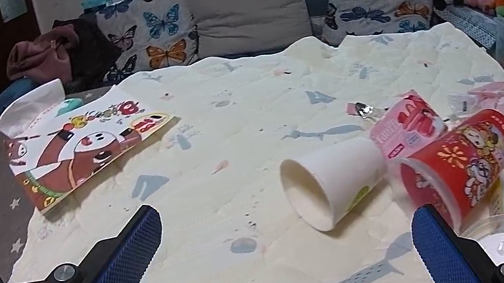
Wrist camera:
- Within the frame, could more equal-width items be lined up side by side to the right of the red printed cup located at [454, 172] than to its left?
= no
- If the camera wanted to lean toward the red printed cup located at [454, 172], which way would it lean, right or left?
= right
- To tow the white paper cup located at [328, 181] further from the centre of the photo, which side of it should the rope be tied to, right or left?
= right
